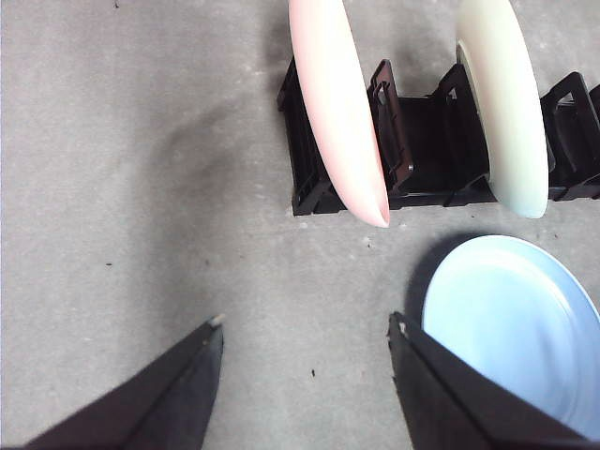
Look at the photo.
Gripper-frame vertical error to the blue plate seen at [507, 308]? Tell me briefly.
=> The gripper should go 14.5 centimetres down.
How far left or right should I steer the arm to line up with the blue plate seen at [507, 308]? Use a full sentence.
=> The left/right displacement of the blue plate relative to the tool tip is 18.9 centimetres to the right.
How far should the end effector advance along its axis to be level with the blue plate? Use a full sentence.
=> The along-axis distance from the fingertips to the blue plate works out to 24.6 centimetres.
